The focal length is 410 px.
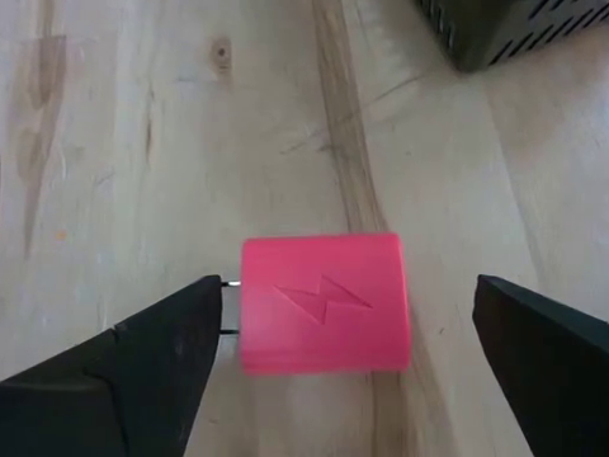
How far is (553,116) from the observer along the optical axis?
136 mm

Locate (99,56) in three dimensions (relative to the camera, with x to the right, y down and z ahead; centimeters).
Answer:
(-7.8, -6.6, 15.9)

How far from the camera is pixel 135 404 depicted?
65mm

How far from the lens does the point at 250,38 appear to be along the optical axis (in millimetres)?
156

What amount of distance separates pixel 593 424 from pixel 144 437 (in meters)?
0.07

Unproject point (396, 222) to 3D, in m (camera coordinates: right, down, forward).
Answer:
(0.029, -0.002, 0.131)

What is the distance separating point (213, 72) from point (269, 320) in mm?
101

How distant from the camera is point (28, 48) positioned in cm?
16.3

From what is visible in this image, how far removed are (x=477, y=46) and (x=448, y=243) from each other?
60 millimetres

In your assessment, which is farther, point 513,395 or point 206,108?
point 206,108

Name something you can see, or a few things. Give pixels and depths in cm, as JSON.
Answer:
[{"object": "pink cube", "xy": [322, 302], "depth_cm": 9.4}]

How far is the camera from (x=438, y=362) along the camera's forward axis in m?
0.12

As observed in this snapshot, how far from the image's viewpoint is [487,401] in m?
0.11

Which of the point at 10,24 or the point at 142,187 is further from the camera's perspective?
the point at 10,24

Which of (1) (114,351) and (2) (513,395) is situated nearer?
(1) (114,351)

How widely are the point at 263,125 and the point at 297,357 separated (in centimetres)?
8.4

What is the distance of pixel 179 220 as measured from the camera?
13.7 centimetres

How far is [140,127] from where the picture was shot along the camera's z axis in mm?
149
